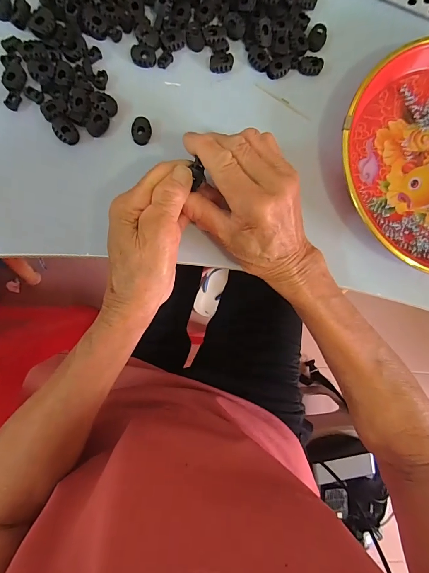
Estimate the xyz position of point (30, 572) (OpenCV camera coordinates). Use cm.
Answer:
(-10.3, 16.0, 18.2)

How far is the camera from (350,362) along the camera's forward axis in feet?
0.91

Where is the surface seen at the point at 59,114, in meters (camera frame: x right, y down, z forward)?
(-0.130, -0.144, 0.272)

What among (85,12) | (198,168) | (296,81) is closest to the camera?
(198,168)

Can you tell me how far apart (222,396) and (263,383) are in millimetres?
95

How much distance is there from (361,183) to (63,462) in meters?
0.36

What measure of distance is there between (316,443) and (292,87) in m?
0.78

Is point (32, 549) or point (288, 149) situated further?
point (288, 149)

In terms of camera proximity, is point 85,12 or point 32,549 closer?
point 32,549

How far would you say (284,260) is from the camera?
258 mm

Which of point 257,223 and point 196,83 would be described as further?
point 196,83

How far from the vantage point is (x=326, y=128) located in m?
0.31

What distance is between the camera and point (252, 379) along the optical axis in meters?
0.46

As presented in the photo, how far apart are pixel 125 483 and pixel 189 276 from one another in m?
0.31

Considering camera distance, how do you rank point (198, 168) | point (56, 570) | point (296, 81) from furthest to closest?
point (296, 81) > point (198, 168) > point (56, 570)

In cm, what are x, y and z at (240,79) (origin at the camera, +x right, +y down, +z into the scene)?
(2.5, -19.4, 30.5)

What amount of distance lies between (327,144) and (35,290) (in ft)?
3.09

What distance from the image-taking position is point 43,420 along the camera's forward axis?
24.9cm

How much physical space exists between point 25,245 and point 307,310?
0.34m

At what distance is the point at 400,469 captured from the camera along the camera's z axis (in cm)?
28.0

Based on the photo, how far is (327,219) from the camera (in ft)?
1.01

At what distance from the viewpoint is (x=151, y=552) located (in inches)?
7.25

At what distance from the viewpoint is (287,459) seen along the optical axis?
37.5 cm
